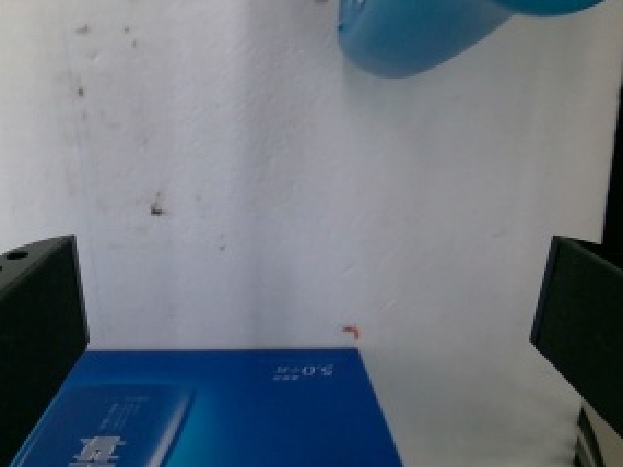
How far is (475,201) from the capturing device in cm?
28.1

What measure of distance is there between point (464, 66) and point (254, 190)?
0.132 m

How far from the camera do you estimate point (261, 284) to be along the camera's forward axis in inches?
10.98

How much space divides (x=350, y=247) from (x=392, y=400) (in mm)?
103

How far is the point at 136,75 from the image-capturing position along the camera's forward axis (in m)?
0.250

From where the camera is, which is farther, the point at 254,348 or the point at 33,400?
the point at 254,348

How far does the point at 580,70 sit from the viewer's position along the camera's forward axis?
0.272m

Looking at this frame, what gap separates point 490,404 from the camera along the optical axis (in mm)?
308

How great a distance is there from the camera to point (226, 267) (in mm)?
275

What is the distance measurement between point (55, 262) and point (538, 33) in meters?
0.272

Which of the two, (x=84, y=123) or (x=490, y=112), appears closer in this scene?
(x=84, y=123)

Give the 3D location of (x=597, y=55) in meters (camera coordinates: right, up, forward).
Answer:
(0.154, 0.096, 0.272)

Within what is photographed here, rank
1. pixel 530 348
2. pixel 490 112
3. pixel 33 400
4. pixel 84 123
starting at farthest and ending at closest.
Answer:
1. pixel 530 348
2. pixel 490 112
3. pixel 84 123
4. pixel 33 400

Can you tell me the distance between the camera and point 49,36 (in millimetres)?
241

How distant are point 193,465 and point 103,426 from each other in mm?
51

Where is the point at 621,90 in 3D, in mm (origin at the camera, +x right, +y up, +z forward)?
(169, 78, 276)

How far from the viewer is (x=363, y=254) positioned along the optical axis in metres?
0.281

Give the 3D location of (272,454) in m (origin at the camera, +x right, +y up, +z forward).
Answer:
(-0.016, -0.090, 0.189)

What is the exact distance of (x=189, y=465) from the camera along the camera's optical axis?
18.0 cm

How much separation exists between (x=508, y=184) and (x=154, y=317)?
22.0cm

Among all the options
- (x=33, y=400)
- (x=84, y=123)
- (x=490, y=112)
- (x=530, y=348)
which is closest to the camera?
(x=33, y=400)

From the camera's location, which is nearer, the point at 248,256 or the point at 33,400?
the point at 33,400

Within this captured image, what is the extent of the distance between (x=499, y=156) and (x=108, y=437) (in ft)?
0.809
